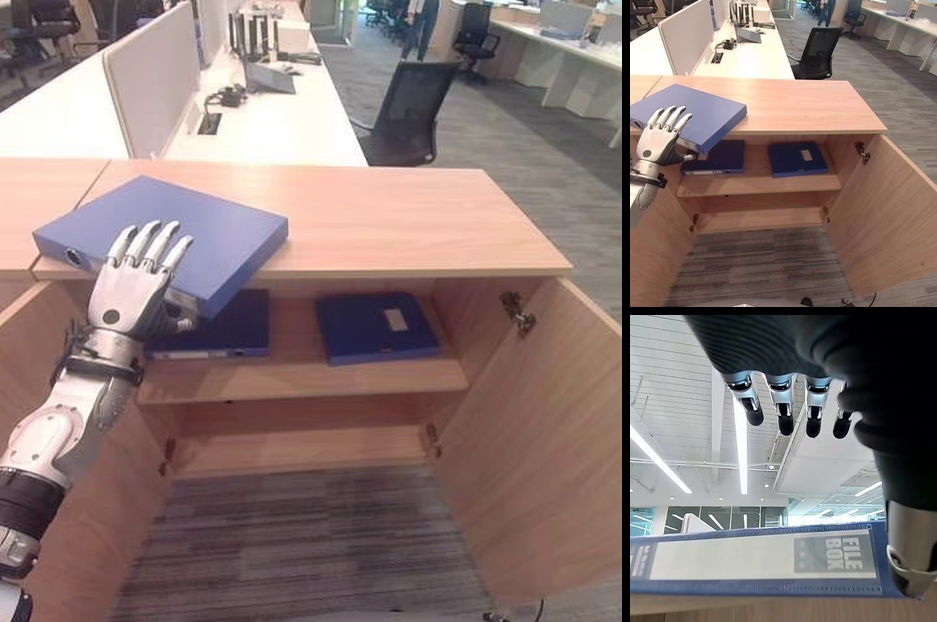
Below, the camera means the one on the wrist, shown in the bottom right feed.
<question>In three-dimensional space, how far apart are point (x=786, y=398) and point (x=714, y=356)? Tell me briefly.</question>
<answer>Close to 8.3 cm.</answer>
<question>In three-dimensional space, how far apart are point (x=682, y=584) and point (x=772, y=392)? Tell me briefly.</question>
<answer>Close to 16.1 cm.</answer>
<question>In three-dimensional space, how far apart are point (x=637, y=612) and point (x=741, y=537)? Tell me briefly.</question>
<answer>Close to 12.0 cm.</answer>
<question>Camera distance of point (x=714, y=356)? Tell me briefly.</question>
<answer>Approximately 7.9 cm.</answer>
